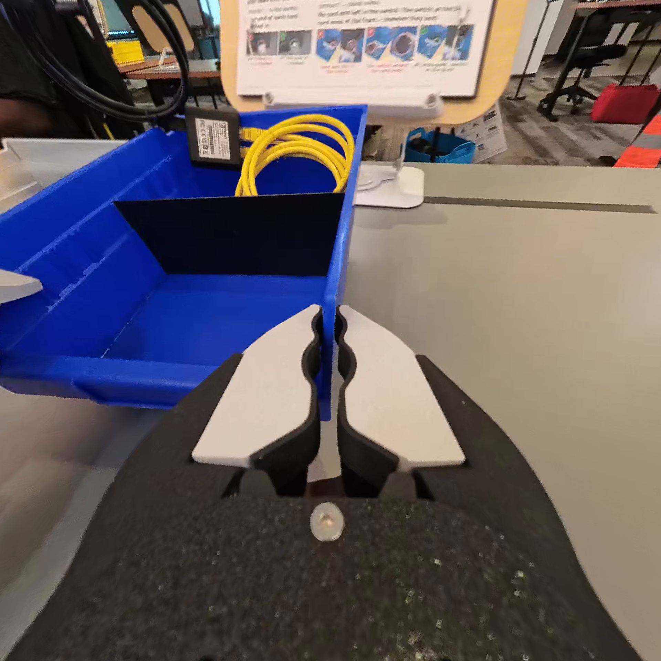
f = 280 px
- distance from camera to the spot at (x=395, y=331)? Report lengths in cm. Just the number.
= 25.7
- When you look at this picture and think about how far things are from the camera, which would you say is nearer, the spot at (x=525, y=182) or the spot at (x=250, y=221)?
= spot at (x=250, y=221)
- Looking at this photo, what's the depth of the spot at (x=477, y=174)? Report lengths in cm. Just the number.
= 49.4
